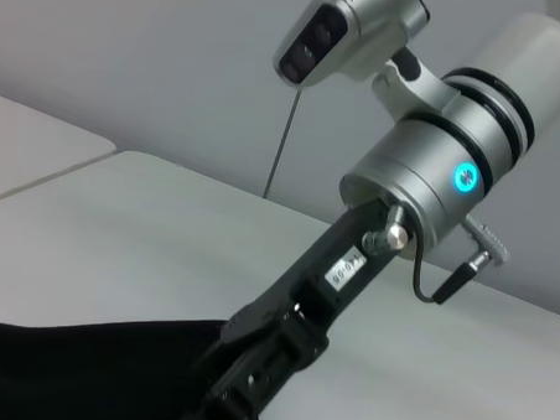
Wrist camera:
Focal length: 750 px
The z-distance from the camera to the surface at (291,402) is 467 millimetres.
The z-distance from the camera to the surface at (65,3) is 831 millimetres.
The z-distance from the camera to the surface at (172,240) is 639 millimetres.
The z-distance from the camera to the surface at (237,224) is 722 millimetres.
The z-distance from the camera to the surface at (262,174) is 842 millimetres.
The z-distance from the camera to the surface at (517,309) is 753 millimetres.
